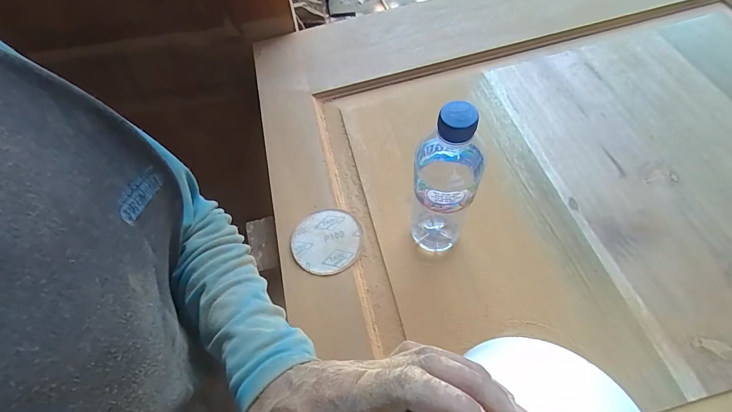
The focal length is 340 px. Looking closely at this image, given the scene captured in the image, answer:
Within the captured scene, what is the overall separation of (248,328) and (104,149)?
15.9cm

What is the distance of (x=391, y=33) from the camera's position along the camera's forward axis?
2.211 ft

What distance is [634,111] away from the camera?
54.9cm

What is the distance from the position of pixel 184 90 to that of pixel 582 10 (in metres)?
0.888

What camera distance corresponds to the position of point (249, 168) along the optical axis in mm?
891

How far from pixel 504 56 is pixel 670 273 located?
443 millimetres

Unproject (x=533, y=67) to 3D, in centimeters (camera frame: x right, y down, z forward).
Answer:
(29.7, -24.4, 61.1)

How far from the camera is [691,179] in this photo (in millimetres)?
487

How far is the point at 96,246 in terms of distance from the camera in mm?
188

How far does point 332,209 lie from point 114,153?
0.991ft

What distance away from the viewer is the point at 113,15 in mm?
699

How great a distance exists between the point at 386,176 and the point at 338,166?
0.079m

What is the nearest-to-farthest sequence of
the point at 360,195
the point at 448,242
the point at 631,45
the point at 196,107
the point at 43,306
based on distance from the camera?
the point at 43,306 < the point at 448,242 < the point at 360,195 < the point at 631,45 < the point at 196,107

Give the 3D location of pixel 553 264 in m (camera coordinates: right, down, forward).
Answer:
(0.236, 0.074, 0.433)

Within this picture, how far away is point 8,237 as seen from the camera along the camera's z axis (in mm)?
148

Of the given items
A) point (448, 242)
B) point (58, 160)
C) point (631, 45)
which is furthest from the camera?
point (631, 45)

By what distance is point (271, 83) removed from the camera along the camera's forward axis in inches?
25.02

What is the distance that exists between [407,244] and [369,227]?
0.059 m

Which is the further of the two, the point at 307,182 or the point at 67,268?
the point at 307,182

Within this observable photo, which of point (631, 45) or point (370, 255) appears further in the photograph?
point (631, 45)

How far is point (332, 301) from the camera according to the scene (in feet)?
1.449

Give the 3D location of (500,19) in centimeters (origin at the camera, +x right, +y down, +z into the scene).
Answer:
(27.9, -38.8, 71.7)

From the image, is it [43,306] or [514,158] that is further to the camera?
[514,158]
